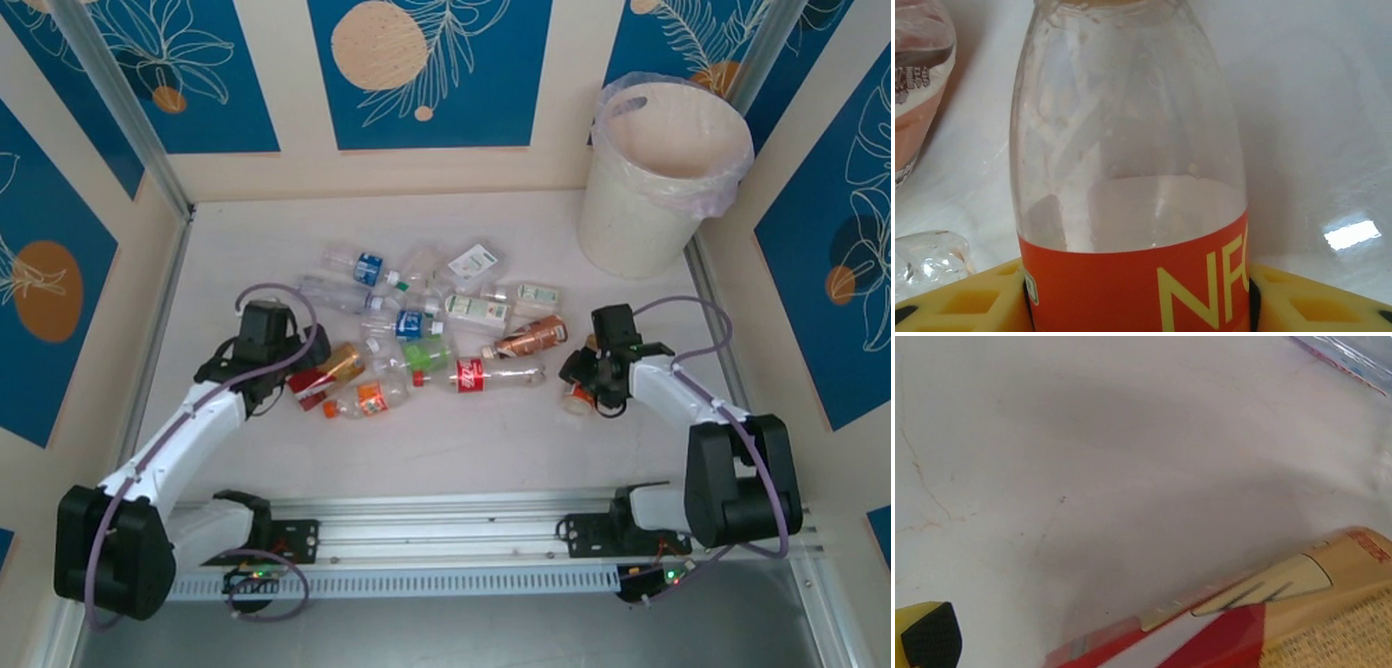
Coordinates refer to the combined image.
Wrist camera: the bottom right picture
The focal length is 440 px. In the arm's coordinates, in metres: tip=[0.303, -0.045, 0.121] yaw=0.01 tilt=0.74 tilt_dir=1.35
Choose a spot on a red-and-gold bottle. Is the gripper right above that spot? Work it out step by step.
Red-and-gold bottle: pixel (1279, 639)
Going straight down, the gripper lands at: (1127, 601)
Error right in the picture ≈ 0.043 m
Error up in the picture ≈ -0.010 m
Picture right, in the arm's axes = (cos(yaw), sin(yaw)) = (cos(0.01), sin(0.01)) = (1.000, 0.010)
Picture up, in the arm's axes = (-sin(yaw), cos(yaw)) = (-0.010, 1.000)
Move = error right · picture right + error up · picture up = 0.043 · (1.000, 0.010) + (-0.010) · (-0.010, 1.000) = (0.043, -0.010) m
New position = tip + move = (0.303, -0.045) + (0.043, -0.010) = (0.346, -0.055) m
Distance to move = √(0.043² + (-0.010)²) = 0.044 m
Lined up (within 0.02 m)? 0.044 ≥ 0.02, so no
